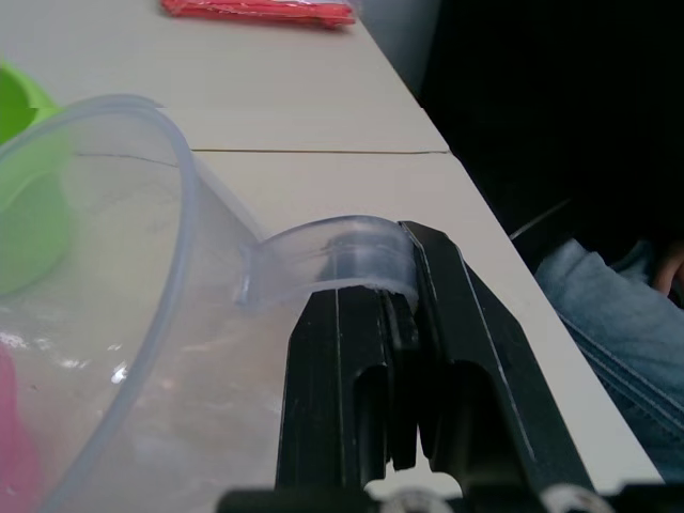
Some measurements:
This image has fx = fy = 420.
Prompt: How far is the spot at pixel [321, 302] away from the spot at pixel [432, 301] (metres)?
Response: 0.017 m

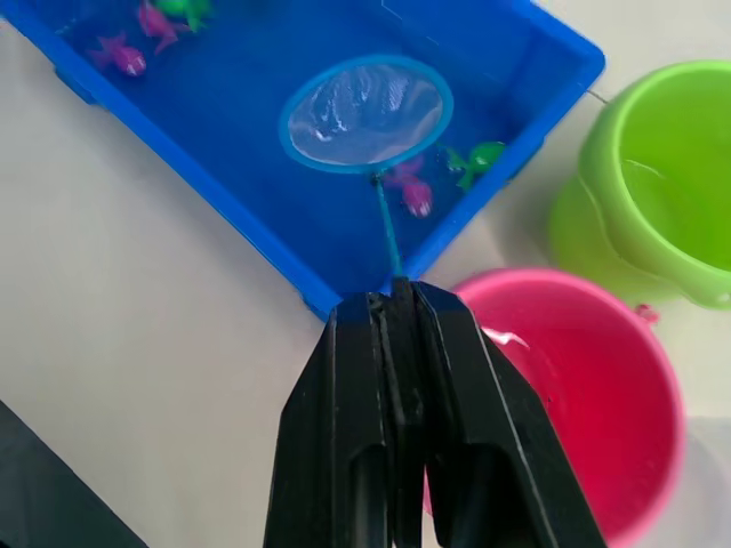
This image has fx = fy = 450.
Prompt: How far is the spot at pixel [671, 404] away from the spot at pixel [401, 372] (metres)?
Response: 0.169 m

